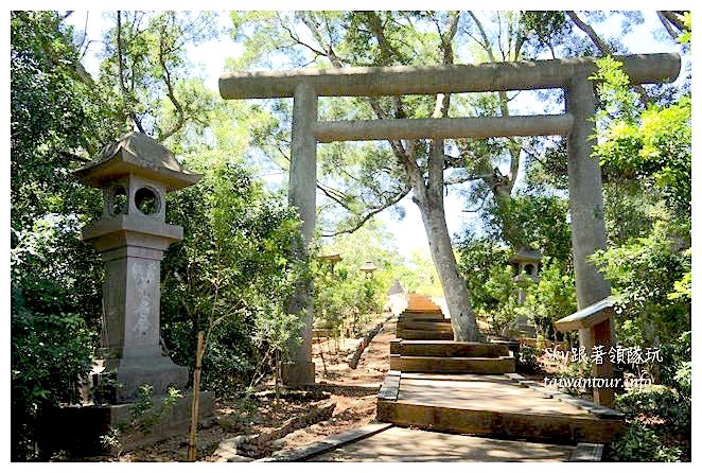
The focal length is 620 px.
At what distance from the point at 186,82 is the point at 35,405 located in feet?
25.6

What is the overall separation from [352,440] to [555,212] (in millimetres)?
7343

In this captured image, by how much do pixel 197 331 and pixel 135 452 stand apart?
1.92m

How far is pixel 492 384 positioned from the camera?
22.5 ft

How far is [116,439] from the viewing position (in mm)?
4547

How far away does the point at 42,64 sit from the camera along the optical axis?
16.8ft

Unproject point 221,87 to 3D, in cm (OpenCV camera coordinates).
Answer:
(-172, -197, 813)

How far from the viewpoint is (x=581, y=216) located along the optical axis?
25.6 feet

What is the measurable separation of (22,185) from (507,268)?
26.0 feet

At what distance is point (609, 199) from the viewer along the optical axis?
34.7 feet

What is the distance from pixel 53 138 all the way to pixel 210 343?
7.72ft

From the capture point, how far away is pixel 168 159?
228 inches

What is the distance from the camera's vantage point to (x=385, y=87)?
804cm

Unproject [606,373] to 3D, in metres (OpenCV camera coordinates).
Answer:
(2.11, 1.13, 5.08)

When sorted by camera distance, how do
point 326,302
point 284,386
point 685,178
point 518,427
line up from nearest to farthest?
1. point 685,178
2. point 518,427
3. point 284,386
4. point 326,302

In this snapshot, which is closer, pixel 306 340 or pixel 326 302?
pixel 306 340

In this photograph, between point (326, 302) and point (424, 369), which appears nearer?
point (424, 369)

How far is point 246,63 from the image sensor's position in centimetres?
1135

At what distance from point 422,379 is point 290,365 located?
1.66 metres

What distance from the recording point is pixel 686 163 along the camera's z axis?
3641mm

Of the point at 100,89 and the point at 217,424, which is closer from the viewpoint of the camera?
the point at 217,424

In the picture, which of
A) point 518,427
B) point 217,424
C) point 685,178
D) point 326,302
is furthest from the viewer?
point 326,302

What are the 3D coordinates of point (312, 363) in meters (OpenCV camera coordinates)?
(-0.49, 1.61, 7.82)
